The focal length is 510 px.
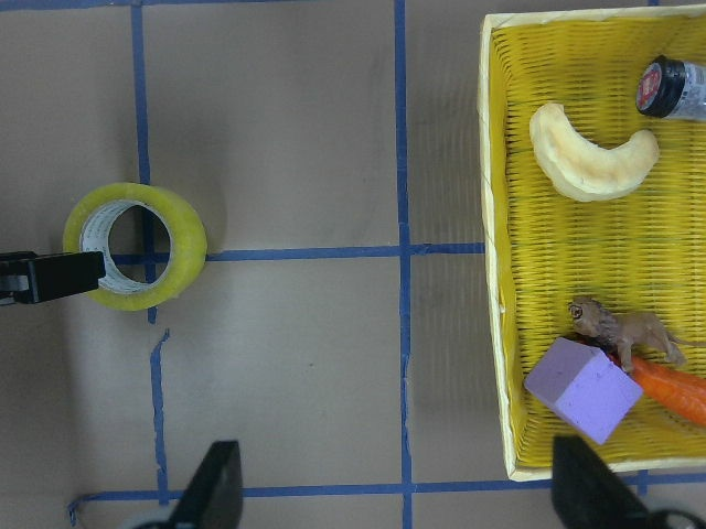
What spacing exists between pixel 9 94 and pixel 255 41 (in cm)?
23.4

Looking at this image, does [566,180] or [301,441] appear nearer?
[566,180]

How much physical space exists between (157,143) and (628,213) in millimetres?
444

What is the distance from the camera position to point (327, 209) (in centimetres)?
48.2

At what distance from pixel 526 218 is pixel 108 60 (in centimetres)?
41.3

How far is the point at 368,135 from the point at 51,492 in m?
0.472

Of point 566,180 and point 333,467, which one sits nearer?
point 566,180

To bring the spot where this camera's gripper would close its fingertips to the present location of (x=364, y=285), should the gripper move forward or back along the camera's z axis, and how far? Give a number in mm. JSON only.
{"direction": "forward", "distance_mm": 328}

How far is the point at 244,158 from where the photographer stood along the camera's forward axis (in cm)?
47.8

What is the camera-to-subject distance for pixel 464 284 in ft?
1.604

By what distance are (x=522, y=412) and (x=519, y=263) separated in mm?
136

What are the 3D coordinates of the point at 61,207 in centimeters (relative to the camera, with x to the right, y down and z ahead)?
(-27.7, -5.5, 48.3)

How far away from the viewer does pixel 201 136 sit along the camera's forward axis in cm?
47.6

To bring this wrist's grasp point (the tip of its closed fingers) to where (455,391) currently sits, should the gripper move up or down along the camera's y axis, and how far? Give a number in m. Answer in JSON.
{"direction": "down", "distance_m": 0.065}

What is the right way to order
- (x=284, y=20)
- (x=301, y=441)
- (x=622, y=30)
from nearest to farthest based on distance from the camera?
(x=622, y=30), (x=284, y=20), (x=301, y=441)

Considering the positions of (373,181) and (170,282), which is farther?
(373,181)

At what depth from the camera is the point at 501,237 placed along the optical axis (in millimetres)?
440

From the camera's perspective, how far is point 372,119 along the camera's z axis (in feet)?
1.555

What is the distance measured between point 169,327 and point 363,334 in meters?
0.187

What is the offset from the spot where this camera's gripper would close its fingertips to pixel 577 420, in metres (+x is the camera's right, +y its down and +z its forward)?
(0.171, 0.070, 0.261)

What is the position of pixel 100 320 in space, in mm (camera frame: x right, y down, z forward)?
(-245, 52, 494)

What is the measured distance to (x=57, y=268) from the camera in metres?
0.362

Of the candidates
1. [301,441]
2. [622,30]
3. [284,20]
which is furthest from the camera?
[301,441]

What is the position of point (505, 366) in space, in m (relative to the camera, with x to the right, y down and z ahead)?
(0.126, 0.084, 0.427)

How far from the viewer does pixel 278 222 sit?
1.586 ft

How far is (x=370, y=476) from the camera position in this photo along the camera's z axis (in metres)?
0.507

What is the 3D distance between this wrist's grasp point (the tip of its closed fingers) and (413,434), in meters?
0.362
